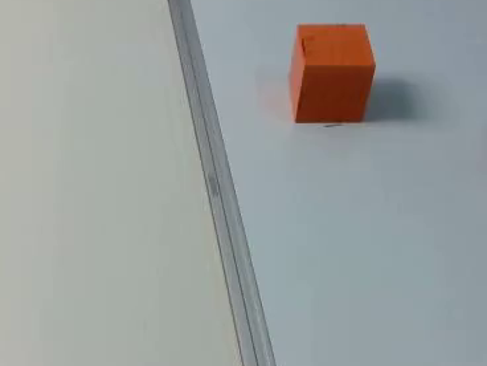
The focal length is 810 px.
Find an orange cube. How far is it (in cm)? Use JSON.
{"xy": [332, 64], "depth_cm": 55.2}
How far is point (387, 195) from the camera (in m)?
0.55
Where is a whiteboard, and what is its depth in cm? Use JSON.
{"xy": [404, 236], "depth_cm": 52.2}
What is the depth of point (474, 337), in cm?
47.1
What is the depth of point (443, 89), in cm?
62.4
